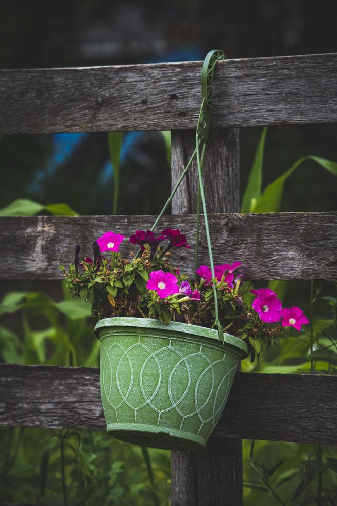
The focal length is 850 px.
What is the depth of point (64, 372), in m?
1.646
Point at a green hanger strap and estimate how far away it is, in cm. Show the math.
Pixel: (200, 158)
Edge pixels: (211, 51), (219, 338)
Span in pixels = √((219 − 211)² + (338 − 51)²) = 287 px
True span ≈ 52.9 cm
Distance from the camera = focal length × true span / span in pixels = 850 × 52.9 / 287 = 156.7 cm
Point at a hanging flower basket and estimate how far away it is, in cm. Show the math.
Pixel: (158, 342)
Edge pixels: (165, 447), (208, 53)
Span in pixels = √((208 − 165)² + (447 − 53)²) = 396 px
True span ≈ 65.4 cm
Distance from the camera = focal length × true span / span in pixels = 850 × 65.4 / 396 = 140.4 cm
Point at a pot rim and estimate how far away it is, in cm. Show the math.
Pixel: (171, 327)
Edge pixels: (100, 319), (246, 343)
Span in pixels = √((246 − 100)² + (343 − 319)²) = 148 px
True span ≈ 23.9 cm
Distance from the camera = focal length × true span / span in pixels = 850 × 23.9 / 148 = 137.3 cm
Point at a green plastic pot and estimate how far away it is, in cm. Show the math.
Pixel: (165, 380)
Edge pixels: (101, 369), (229, 392)
Span in pixels = √((229 − 101)² + (392 − 369)²) = 130 px
True span ≈ 21.1 cm
Distance from the camera = focal length × true span / span in pixels = 850 × 21.1 / 130 = 138.0 cm
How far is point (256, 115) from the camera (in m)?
1.583
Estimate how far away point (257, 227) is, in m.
1.576
